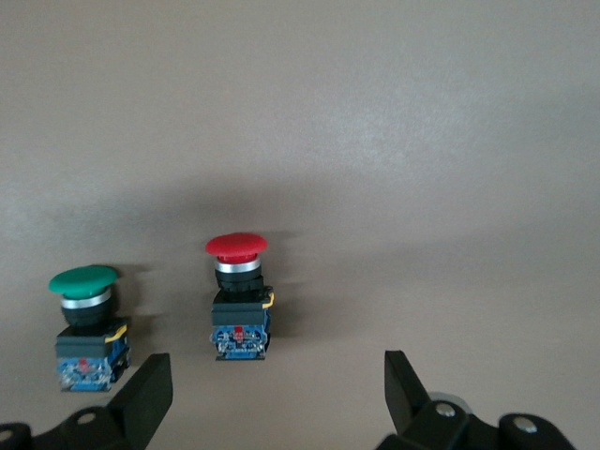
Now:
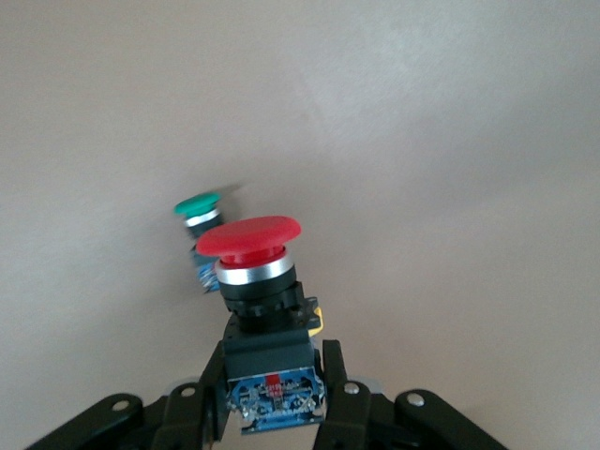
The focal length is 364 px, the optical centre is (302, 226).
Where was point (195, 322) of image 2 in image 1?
[49, 410]
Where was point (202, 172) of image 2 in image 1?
[108, 241]
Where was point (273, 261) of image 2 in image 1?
moved
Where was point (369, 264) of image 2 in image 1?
[275, 400]
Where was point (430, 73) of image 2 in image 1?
[400, 210]
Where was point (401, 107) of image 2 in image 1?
[358, 237]
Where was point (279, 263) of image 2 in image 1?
moved
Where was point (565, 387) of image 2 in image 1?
out of view
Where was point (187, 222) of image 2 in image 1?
[62, 303]
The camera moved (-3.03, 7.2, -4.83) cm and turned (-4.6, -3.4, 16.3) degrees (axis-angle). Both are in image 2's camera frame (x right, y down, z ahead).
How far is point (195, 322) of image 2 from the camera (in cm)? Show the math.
In image 1: (49, 410)
Lens distortion: small
With the camera's turn undone = (49, 410) rotated by (4.6, 3.4, -16.3) degrees = (141, 425)
Disparity in y = 425 - 322 = 103 px
Pixels from centre = 425 - 226 = 199 px
Depth = (focal length × move down - pixels from centre × move ahead) / disparity = (364 × 7.2 - 199 × (-4.83)) / 103 = (2620.8 - (-961.17)) / 103 = 3581.97 / 103 = 34.8 cm
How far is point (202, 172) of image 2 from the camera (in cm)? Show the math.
In image 1: (108, 241)
Lens distortion: small
With the camera's turn undone = (108, 241) rotated by (4.6, 3.4, -16.3) degrees = (143, 261)
Disparity in y = 261 - 172 = 89 px
Pixels from centre = 261 - 226 = 35 px
Depth = (focal length × move down - pixels from centre × move ahead) / disparity = (364 × 7.2 - 35 × (-4.83)) / 89 = (2620.8 - (-169.05)) / 89 = 2789.85 / 89 = 31.3 cm
